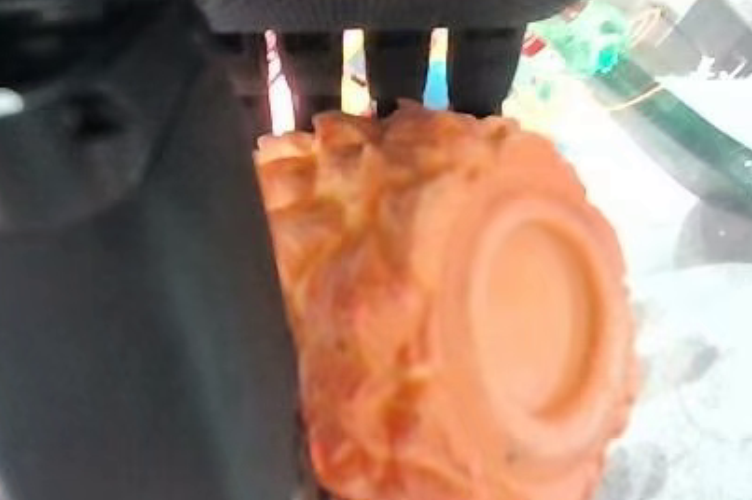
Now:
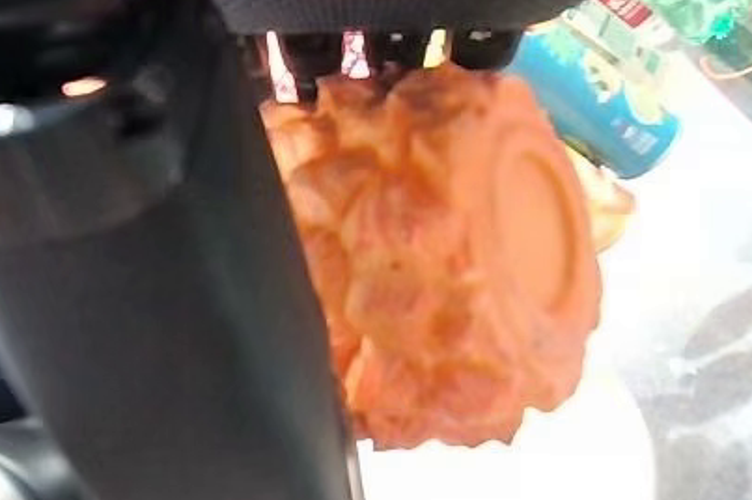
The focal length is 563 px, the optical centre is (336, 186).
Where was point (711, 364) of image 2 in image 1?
hidden
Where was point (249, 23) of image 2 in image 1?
on the gripper
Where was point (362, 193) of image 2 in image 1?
moved
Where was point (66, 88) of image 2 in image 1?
moved
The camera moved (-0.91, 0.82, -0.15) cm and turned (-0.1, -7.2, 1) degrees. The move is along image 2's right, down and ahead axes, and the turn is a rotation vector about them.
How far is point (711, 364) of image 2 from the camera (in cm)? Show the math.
Match in image 1: hidden, so can't triangulate
Depth by eye ≈ 29.1 cm
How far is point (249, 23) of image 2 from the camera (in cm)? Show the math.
Match in image 1: it moves with the camera, so can't triangulate
Depth by eye ≈ 8.0 cm
